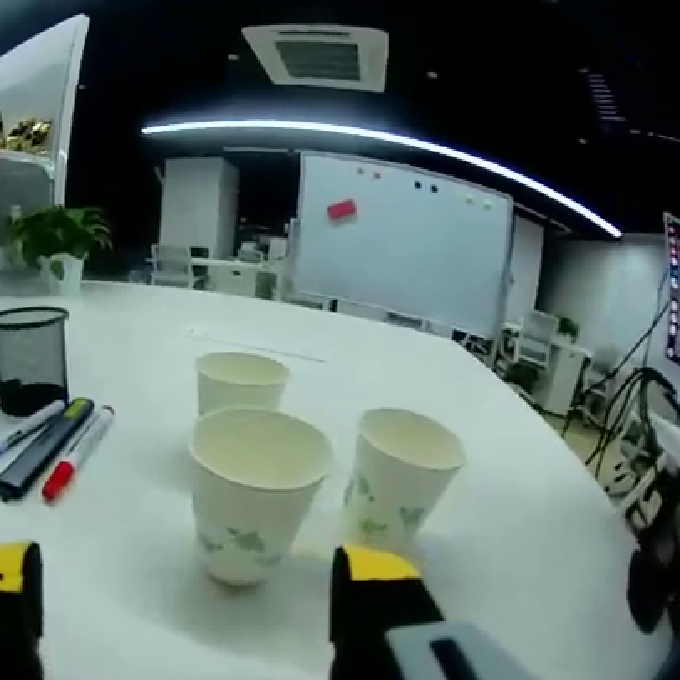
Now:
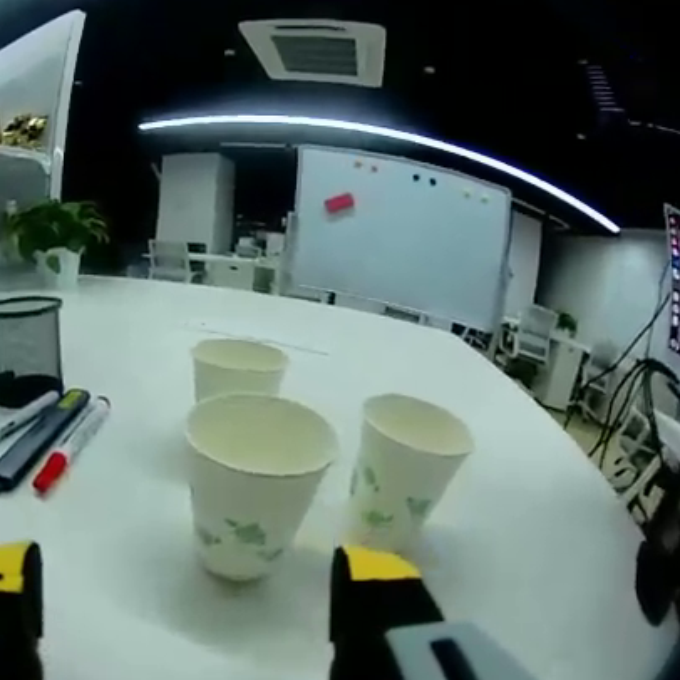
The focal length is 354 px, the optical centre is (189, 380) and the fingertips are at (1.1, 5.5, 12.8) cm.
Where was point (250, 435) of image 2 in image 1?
[251, 448]
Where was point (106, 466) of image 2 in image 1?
[111, 474]
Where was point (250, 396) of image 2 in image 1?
[252, 410]
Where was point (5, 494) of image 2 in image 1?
[14, 502]
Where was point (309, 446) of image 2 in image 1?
[306, 460]
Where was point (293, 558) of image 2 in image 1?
[291, 564]
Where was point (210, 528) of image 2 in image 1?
[212, 536]
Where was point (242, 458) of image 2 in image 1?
[243, 471]
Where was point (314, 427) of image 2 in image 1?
[311, 441]
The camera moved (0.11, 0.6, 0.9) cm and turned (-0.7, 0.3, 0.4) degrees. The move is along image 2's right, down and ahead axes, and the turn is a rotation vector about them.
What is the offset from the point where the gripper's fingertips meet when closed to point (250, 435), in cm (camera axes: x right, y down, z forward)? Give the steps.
Match in image 1: (251, 448)
Lens distortion: small
Without the rotation = (251, 448) rotated by (0.7, -0.3, -0.4) degrees = (249, 443)
Disparity in y = 443 - 435 = 8 px, too small to triangulate
Depth ≈ 18.9 cm
Right of the camera = (x - centre x) * depth / focal length = (250 - 189) * 18.9 / 354 = 3.3 cm
Down from the camera = (y - centre y) * depth / focal length = (435 - 380) * 18.9 / 354 = 2.9 cm
Offset = (right, down, depth) - fingertips = (3.3, 2.9, 18.9) - (1.1, 5.5, 12.8) = (2.2, -2.6, 6.1) cm
Would closing now pinch that exact spot? no
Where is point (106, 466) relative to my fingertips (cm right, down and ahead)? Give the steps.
Match in image 1: (111, 474)
Lens distortion: small
Without the rotation = (111, 474) rotated by (0.7, -0.3, -0.4) degrees = (110, 470)
Disparity in x = 110 - 106 = 4 px, too small to triangulate
Depth ≈ 25.4 cm
Right of the camera ≈ -6.2 cm
Down from the camera ≈ 6.4 cm
Offset = (right, down, depth) - fingertips = (-6.2, 6.4, 25.4) - (1.1, 5.5, 12.8) = (-7.3, 0.9, 12.6) cm
Would closing now pinch that exact spot? no
